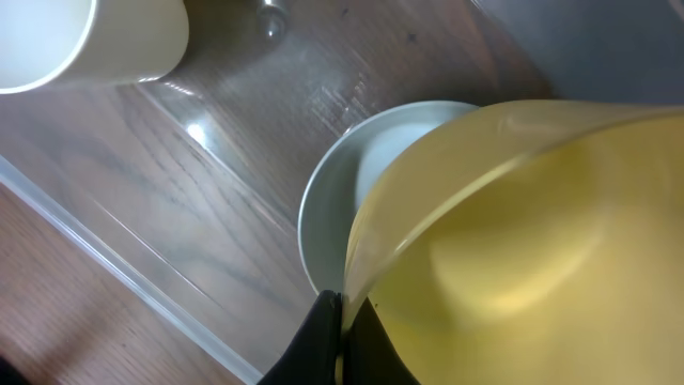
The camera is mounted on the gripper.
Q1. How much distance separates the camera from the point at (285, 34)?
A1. Approx. 18.6 centimetres

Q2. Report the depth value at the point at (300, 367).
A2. Approx. 5.7 centimetres

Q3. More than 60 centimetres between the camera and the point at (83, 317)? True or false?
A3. False

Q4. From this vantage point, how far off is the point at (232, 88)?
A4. Approx. 19.5 centimetres

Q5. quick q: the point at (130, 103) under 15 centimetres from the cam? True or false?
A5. False

